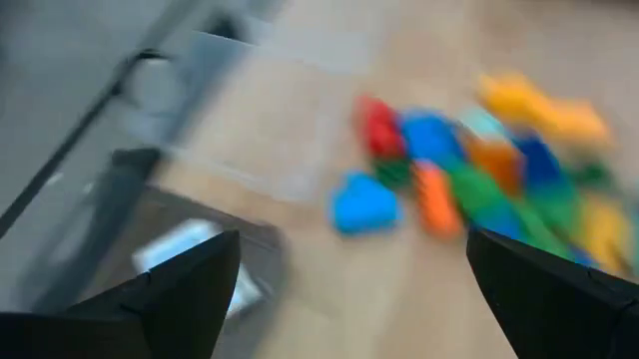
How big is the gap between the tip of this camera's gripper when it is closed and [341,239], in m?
0.225

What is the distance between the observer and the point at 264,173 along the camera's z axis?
0.368 metres

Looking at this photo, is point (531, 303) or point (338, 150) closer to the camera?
point (531, 303)

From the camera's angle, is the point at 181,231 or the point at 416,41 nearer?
the point at 181,231

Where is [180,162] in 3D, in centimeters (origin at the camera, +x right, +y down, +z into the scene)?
(-16.8, -2.5, 38.1)

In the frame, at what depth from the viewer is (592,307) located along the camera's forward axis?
0.062 metres

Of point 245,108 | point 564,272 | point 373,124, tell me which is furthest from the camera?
point 245,108

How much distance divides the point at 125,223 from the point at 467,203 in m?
0.327

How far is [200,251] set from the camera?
8.6cm

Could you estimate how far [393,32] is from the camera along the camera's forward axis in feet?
1.438

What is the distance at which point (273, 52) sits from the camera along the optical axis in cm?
43.7

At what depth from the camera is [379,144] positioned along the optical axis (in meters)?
0.341

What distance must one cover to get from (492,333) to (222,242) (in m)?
0.290

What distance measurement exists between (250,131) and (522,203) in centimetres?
30.1

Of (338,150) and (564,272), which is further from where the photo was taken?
(338,150)

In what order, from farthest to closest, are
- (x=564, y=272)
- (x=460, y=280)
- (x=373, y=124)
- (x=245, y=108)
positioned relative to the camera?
(x=245, y=108) > (x=373, y=124) > (x=460, y=280) > (x=564, y=272)

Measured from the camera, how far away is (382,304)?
0.994 ft

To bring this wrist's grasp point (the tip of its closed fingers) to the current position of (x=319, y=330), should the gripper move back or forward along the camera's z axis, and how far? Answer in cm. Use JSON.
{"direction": "forward", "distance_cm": 18.9}

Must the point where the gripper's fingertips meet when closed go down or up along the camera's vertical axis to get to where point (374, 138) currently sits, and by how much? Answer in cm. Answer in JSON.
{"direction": "up", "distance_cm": 6.6}

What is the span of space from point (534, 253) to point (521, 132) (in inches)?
11.83

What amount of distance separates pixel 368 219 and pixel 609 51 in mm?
383

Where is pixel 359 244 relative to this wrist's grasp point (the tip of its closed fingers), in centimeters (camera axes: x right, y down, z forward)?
(2.8, 4.4, 21.8)

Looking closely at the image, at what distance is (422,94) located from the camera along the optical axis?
0.395 meters

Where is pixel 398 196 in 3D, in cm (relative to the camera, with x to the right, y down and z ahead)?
(8.1, 1.5, 34.3)

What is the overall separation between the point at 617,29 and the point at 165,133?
58.1cm

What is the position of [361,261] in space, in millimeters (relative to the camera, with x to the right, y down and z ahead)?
(39, 78, 320)

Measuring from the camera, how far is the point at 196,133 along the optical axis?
396 millimetres
